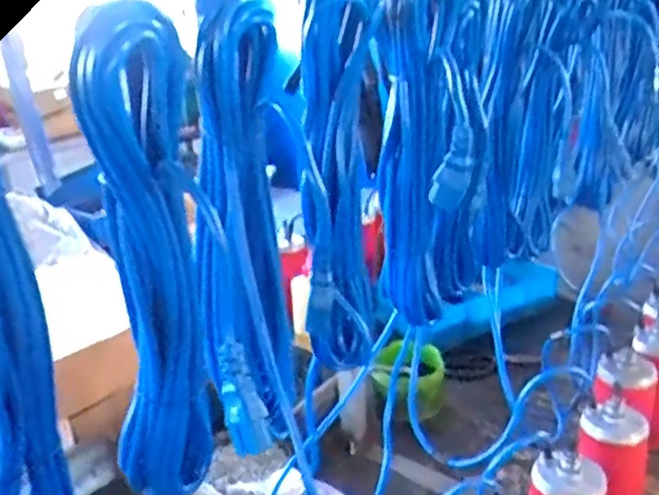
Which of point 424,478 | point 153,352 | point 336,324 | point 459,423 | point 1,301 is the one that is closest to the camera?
point 1,301

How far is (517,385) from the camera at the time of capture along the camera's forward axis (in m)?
1.29

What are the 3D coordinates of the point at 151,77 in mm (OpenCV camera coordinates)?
(-100, -95, 392)

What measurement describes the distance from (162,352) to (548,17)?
0.55 meters

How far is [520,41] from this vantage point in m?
0.74

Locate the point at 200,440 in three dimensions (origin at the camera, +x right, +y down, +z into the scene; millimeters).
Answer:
(-95, 142, 513)

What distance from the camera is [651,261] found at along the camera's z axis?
1.26 metres

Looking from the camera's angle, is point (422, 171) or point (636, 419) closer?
point (422, 171)

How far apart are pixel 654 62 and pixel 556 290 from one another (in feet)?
2.10

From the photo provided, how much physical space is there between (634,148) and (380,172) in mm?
833

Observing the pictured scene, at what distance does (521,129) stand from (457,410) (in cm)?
55.4

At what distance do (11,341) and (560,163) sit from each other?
60.4 cm

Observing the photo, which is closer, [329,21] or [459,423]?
[329,21]

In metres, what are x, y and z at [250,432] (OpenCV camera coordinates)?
(-0.045, 0.106, 0.400)

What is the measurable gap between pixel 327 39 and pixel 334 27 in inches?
0.41

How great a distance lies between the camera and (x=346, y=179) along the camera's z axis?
586 millimetres

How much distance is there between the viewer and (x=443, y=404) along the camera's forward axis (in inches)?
43.26

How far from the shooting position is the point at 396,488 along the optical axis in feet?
3.27

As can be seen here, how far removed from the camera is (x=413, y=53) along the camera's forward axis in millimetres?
596

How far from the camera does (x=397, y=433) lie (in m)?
1.04

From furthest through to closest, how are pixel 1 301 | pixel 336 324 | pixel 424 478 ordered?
1. pixel 424 478
2. pixel 336 324
3. pixel 1 301

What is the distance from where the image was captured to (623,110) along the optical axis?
112.1 cm

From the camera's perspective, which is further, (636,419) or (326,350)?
(636,419)
